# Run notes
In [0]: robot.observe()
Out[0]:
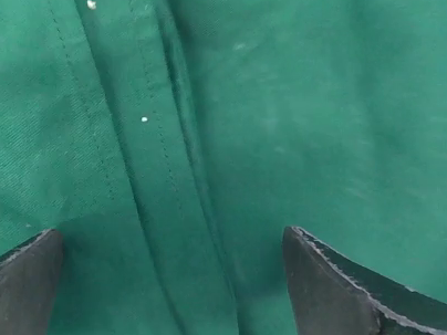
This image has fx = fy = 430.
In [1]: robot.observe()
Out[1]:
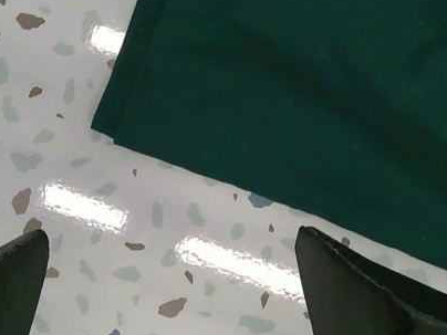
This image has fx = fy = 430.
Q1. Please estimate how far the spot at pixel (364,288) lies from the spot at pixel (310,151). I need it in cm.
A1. Approximately 21.0 cm

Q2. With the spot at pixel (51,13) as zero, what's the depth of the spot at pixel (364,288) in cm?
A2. Approximately -18.6 cm

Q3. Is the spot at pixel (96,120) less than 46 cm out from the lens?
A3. Yes

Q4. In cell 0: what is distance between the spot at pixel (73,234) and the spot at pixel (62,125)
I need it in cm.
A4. Approximately 3.9 cm

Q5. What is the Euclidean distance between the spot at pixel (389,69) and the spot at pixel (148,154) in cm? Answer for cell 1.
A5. Approximately 17.2 cm

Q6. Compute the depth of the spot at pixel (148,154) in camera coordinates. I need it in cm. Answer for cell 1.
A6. Approximately 29.5 cm

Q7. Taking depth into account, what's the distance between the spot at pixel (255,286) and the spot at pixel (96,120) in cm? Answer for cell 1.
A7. Approximately 16.3 cm

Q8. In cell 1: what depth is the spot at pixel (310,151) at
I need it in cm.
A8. Approximately 29.9 cm

